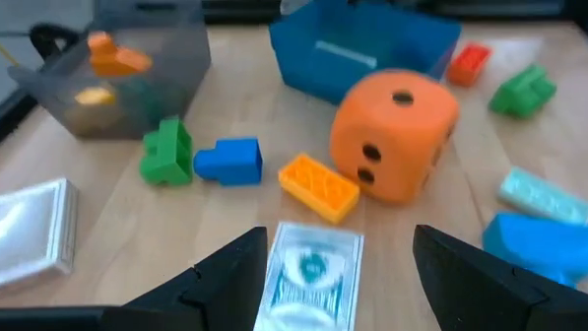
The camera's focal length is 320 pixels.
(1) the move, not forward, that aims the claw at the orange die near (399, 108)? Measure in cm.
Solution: 5.5 centimetres to the right and 2.5 centimetres up.
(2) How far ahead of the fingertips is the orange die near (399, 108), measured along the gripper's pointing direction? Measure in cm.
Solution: 13.9 centimetres.
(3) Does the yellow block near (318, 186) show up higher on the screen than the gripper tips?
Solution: Yes.
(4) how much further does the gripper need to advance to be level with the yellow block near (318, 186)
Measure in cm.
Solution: 15.1 centimetres.
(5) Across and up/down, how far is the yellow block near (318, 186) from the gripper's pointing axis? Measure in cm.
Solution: 0.3 centimetres to the left and 4.0 centimetres down.
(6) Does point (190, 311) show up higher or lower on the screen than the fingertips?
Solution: Lower.
